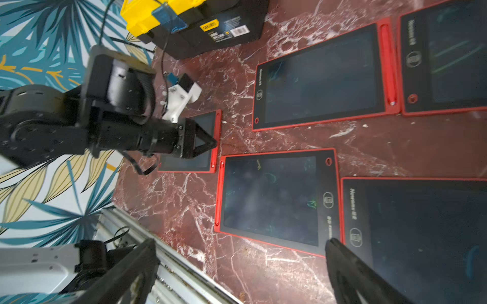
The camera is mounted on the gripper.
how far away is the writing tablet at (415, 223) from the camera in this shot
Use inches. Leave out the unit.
7.6
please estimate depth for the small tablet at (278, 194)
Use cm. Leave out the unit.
28.8
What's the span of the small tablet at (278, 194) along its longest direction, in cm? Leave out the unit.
21.9
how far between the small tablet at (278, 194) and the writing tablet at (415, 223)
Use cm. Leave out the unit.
16.4
